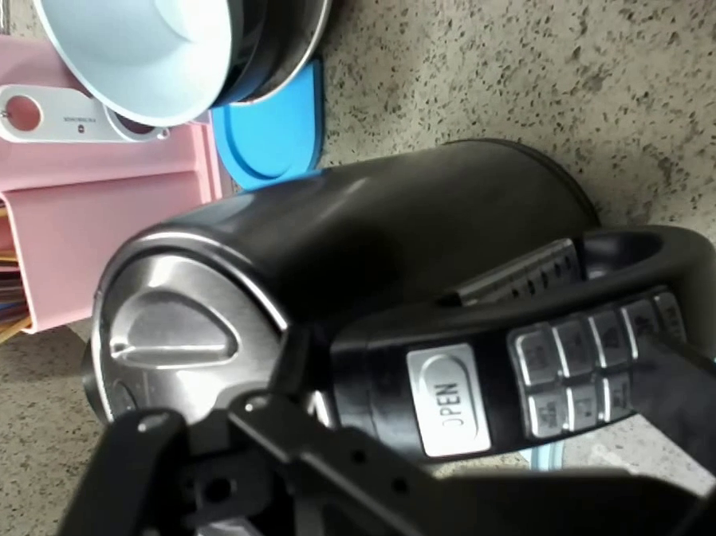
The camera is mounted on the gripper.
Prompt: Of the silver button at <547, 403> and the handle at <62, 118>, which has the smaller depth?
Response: the silver button

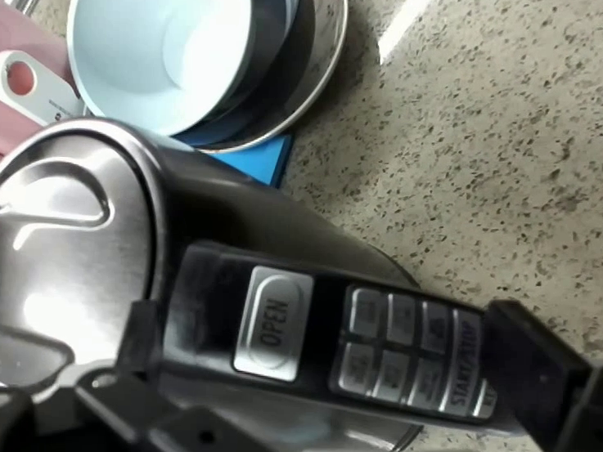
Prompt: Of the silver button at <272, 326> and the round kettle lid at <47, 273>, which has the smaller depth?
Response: the silver button

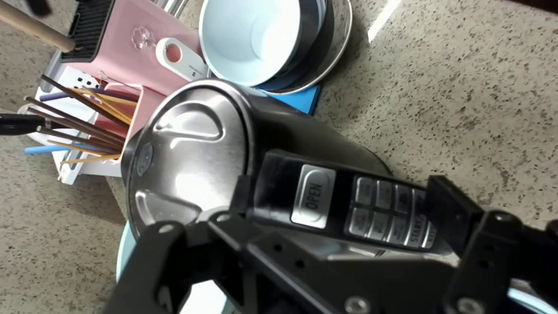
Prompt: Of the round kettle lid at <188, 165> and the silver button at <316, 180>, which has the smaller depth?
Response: the silver button

